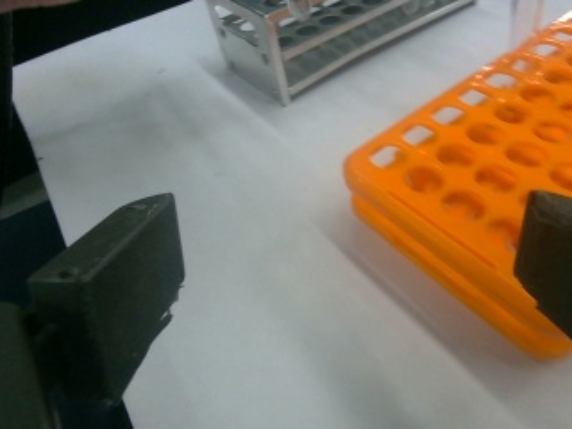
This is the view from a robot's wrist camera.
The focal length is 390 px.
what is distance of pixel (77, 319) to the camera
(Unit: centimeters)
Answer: 6.6
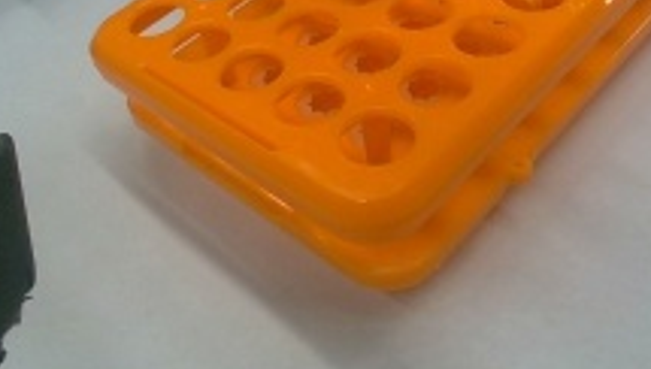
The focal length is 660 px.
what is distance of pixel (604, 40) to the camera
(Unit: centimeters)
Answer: 20.1
